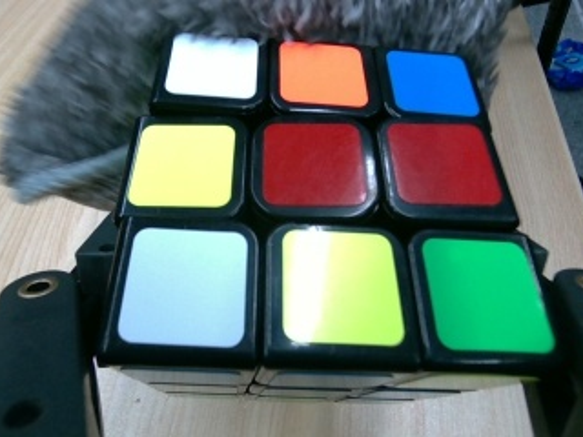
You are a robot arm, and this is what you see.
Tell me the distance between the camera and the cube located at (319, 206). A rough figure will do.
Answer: I'd say 70 mm.
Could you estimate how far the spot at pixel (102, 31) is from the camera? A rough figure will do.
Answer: 92 mm or so.
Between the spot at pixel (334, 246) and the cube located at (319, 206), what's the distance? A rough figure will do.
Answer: Just about 8 mm.
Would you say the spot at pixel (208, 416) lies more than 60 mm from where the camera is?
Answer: Yes.
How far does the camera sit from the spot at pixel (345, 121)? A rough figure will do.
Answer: I'd estimate 78 mm.
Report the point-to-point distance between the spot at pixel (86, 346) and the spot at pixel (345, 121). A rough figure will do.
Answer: Best guess: 61 mm.
